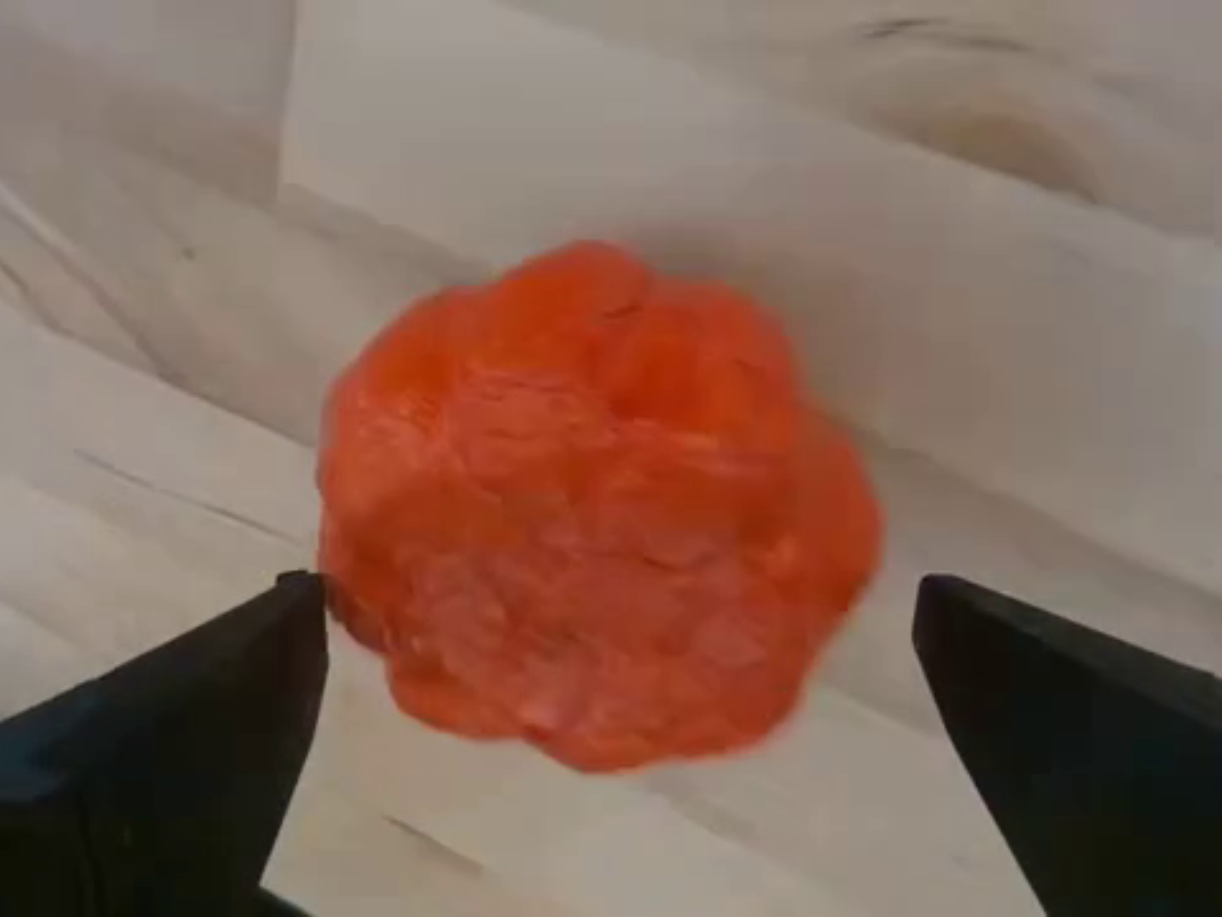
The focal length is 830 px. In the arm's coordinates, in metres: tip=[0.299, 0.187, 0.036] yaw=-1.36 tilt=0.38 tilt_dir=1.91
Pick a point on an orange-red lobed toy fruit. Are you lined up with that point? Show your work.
Orange-red lobed toy fruit: at (602, 533)
Spot straight below the gripper: (633, 607)
Gap right in the picture ≈ -0.002 m
Gap up in the picture ≈ 0.015 m
Picture right, in the arm's axes = (cos(yaw), sin(yaw)) = (cos(-1.36), sin(-1.36)) = (0.209, -0.978)
Picture up, in the arm's axes = (-sin(yaw), cos(yaw)) = (0.978, 0.209)
Move = gap right * picture right + gap up * picture up = -0.002 * (0.209, -0.978) + 0.015 * (0.978, 0.209) = (0.014, 0.005) m
Goal = tip + move = (0.299, 0.187) + (0.014, 0.005) = (0.313, 0.192) m
Distance to move = sqrt(0.014^2 + 0.005^2) = 0.015 m
Lined up (within 0.02 m)? 0.015 < 0.02, so yes
